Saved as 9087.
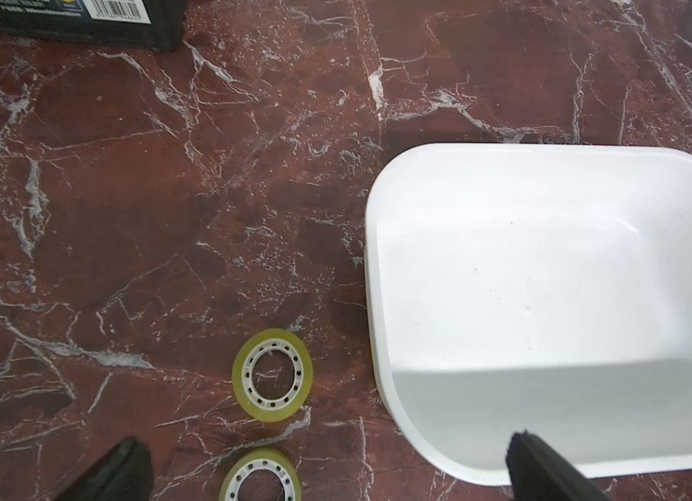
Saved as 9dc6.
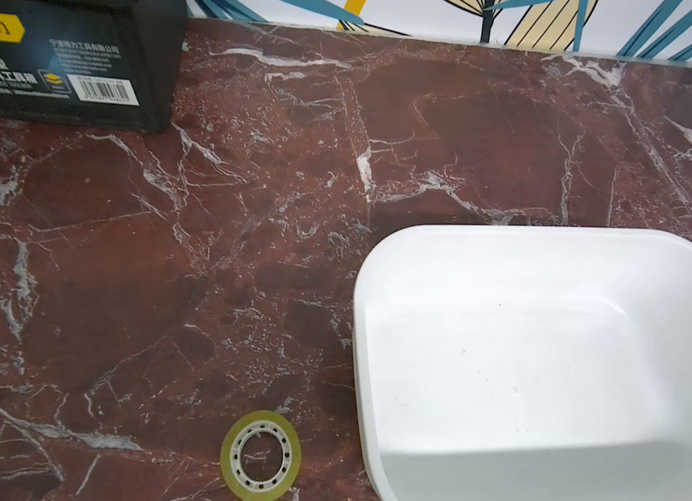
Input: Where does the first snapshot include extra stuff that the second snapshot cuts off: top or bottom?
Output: Bottom
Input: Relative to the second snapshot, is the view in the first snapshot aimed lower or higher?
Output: Lower
